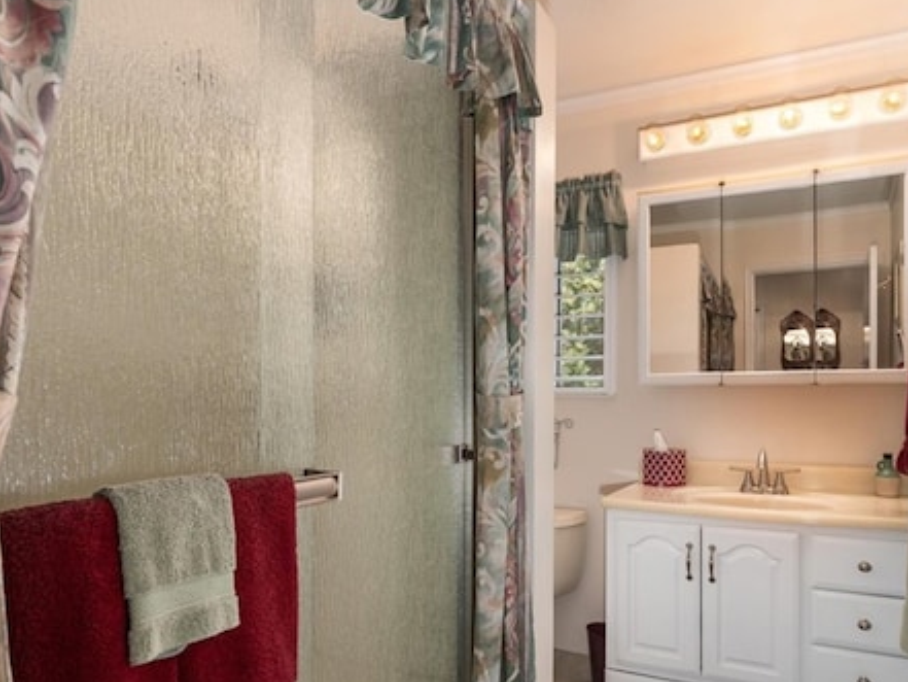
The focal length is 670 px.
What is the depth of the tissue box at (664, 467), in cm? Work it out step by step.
Edges: (640, 467), (687, 467)
Real span ≈ 18.3 cm
Span in pixels = 687 - 640 = 47 px
Depth = focal length * real span / span in pixels = 670 * 18.3 / 47 = 260.9 cm
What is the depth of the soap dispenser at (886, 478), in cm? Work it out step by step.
Edges: (888, 452), (888, 498)
Real span ≈ 15.6 cm
Span in pixels = 498 - 452 = 46 px
Depth = focal length * real span / span in pixels = 670 * 15.6 / 46 = 227.2 cm
